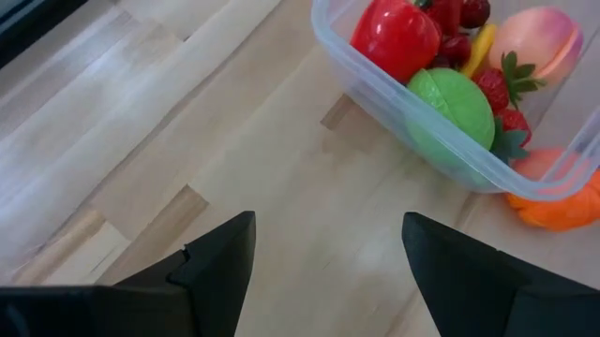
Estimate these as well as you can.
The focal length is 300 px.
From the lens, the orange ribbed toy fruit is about 17.5 cm away.
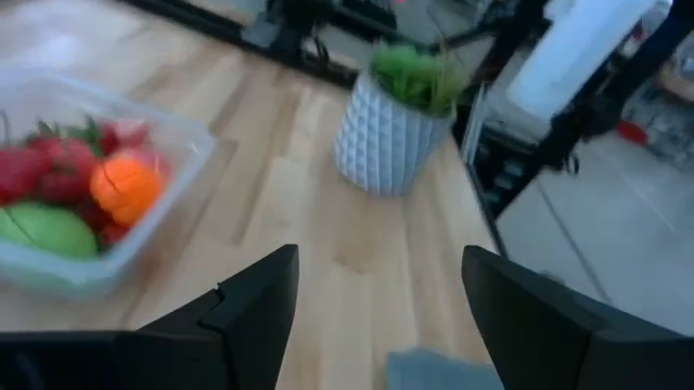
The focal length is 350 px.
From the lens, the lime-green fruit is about 20.8 cm away.
